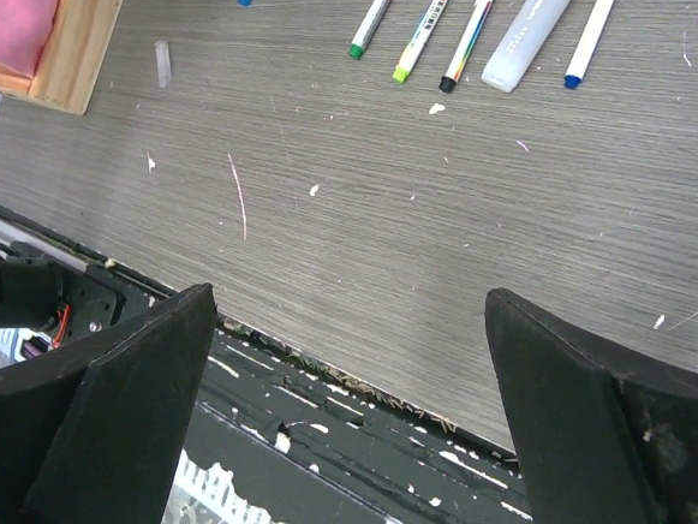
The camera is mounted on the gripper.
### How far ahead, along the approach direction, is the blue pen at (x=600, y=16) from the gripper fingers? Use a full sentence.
Ignoring sideways offset, the blue pen at (x=600, y=16) is ahead of the fingertips along the gripper's pointing direction by 0.194 metres.

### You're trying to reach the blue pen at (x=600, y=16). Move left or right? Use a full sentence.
With the gripper as reference, the blue pen at (x=600, y=16) sits to the right.

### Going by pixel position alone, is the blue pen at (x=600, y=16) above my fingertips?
Yes.

